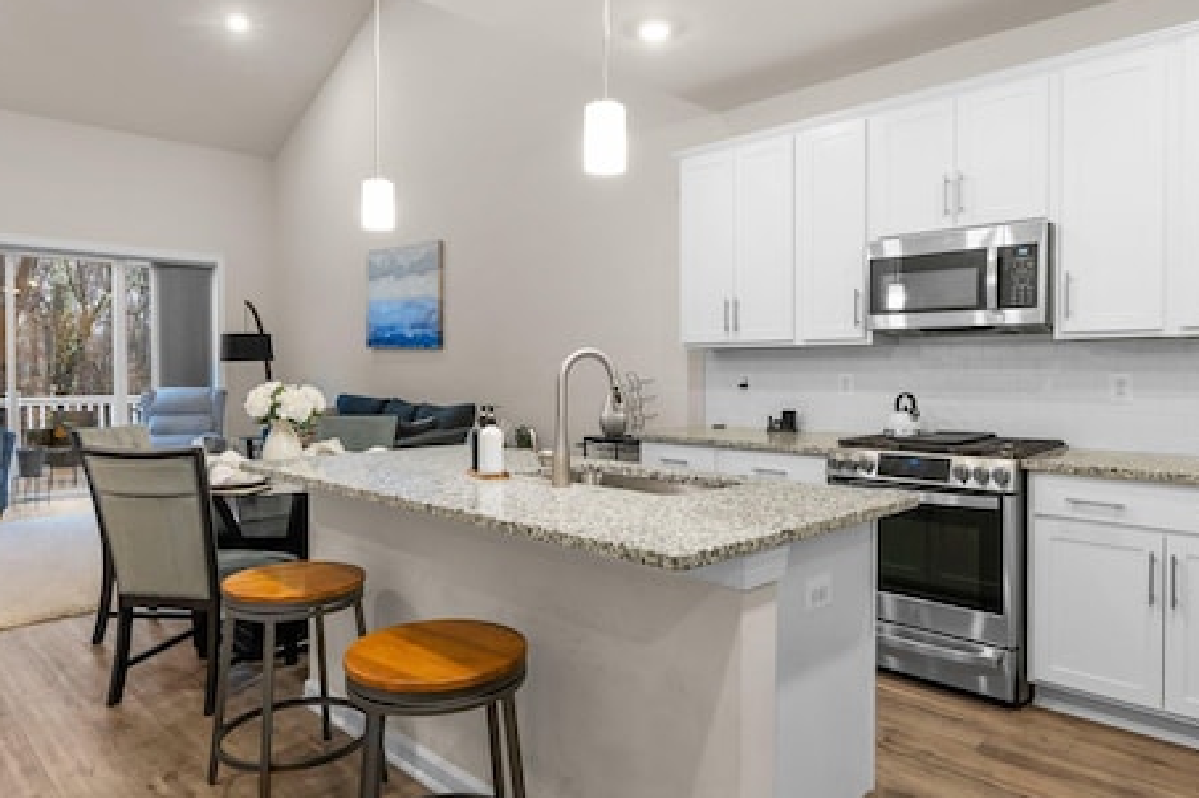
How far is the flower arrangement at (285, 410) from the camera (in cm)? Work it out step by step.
Endpoints: (246, 397), (326, 411)
Real size ≈ 35.7 cm
Size in pixels = √((326 − 246)² + (411 − 397)²) = 81 px
Focal length ≈ 840 px
Depth = focal length × real size / size in pixels = 840 × 35.7 / 81 = 370.2 cm
